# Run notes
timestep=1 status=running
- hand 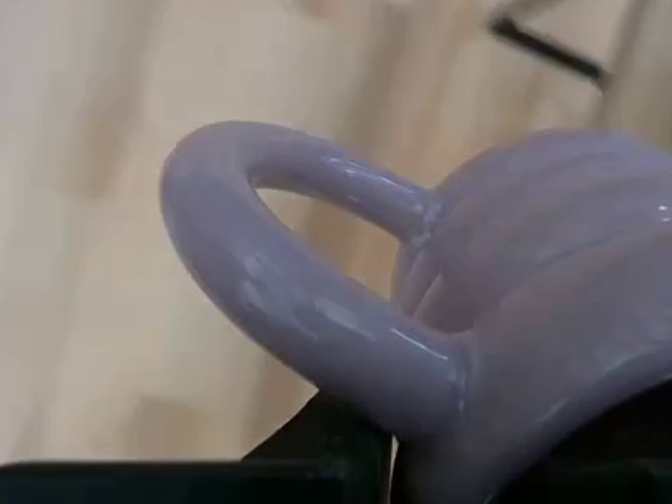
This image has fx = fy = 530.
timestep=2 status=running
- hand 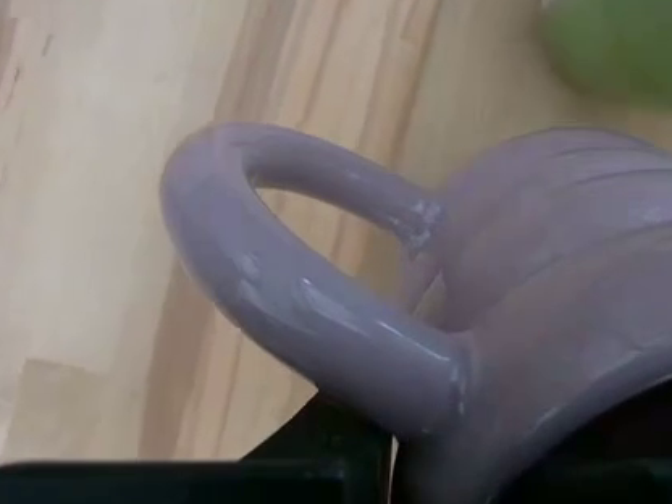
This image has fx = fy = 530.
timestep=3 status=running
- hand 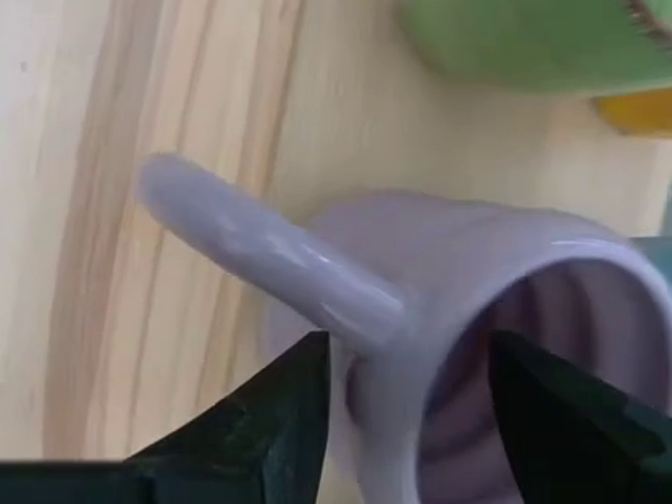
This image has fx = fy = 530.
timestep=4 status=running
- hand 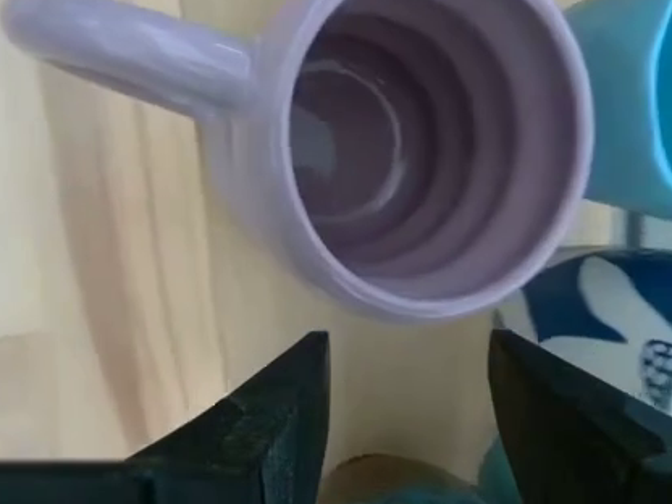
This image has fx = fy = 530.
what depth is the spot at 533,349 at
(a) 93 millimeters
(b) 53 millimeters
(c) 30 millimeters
(a) 93 millimeters
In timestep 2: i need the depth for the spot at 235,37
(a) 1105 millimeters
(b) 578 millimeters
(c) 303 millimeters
(c) 303 millimeters
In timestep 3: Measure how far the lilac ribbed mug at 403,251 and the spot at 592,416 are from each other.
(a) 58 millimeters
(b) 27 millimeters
(a) 58 millimeters
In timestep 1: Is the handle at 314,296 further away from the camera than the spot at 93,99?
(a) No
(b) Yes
(a) No
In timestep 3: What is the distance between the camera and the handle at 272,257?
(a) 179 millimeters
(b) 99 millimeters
(b) 99 millimeters
